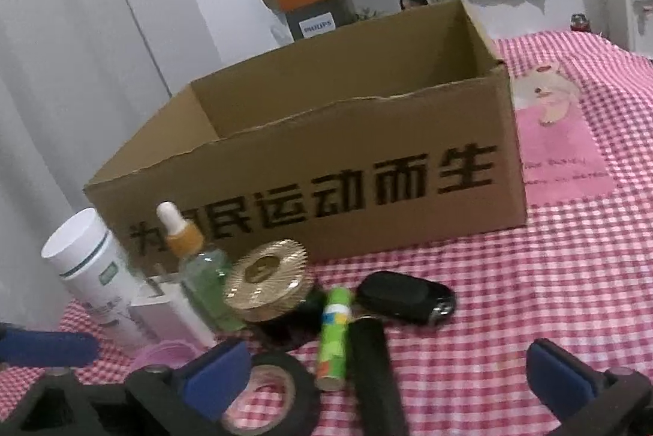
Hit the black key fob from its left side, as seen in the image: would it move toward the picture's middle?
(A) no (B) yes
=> (A) no
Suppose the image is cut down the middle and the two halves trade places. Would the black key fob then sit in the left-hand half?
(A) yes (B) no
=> (A) yes
